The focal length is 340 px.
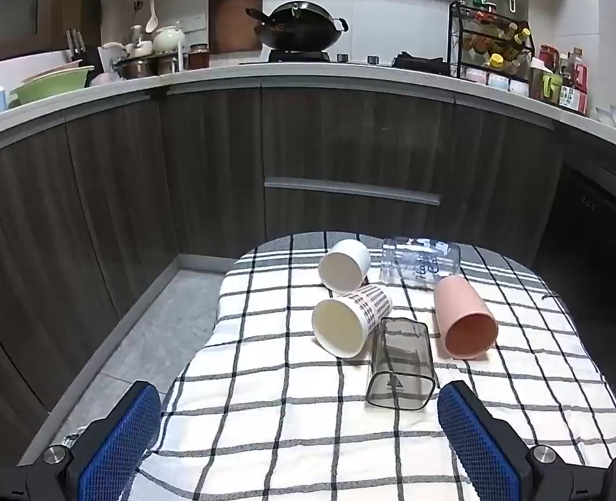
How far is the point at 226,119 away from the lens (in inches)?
41.50

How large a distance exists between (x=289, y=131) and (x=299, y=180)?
0.171 metres

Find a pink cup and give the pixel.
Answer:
(465, 319)

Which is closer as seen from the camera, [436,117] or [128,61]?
[436,117]

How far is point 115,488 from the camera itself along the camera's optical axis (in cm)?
6.1

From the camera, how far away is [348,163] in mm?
1060

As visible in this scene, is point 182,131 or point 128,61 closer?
point 182,131

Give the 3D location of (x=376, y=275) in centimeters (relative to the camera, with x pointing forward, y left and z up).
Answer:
(54.7, -11.3, -4.0)

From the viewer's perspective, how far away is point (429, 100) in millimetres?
906

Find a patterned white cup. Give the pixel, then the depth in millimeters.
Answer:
(350,319), 365 millimeters

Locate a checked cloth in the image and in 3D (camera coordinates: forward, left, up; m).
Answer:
(303,465), at (0.261, 0.003, -0.193)

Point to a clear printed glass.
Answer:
(421, 262)

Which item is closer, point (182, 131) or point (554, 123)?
point (554, 123)

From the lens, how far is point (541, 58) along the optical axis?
999 mm

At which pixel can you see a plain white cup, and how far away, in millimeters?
(345, 264), 478 millimeters

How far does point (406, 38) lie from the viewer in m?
1.276

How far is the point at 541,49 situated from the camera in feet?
3.281

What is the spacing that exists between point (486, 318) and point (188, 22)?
179.1 centimetres

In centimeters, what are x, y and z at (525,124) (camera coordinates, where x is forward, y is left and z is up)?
(86.0, -69.0, 42.0)

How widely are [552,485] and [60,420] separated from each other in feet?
3.507

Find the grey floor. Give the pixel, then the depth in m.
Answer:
(155, 327), 1.104 m

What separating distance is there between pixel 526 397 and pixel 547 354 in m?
0.103

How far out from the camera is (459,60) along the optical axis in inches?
43.45
